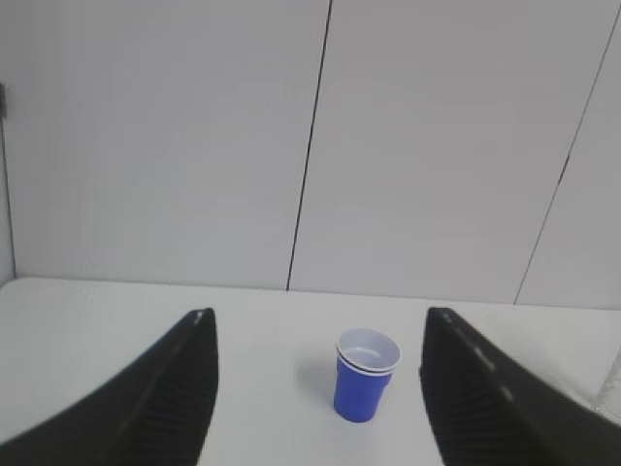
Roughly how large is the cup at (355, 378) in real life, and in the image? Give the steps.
True span ≈ 10.1 cm
Edge pixels: (340, 414), (377, 332)
Span in pixels = √((377 − 340)² + (414 − 332)²) = 90 px
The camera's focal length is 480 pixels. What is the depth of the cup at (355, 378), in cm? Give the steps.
Distance = focal length × true span ÷ span in pixels = 480 × 10.1 ÷ 90 = 53.9 cm
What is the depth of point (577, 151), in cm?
72.9
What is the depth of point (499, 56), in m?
0.659
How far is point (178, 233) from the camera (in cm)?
72.0
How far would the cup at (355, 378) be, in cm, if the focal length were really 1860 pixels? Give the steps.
Distance = focal length × true span ÷ span in pixels = 1860 × 10.1 ÷ 90 = 208.7 cm
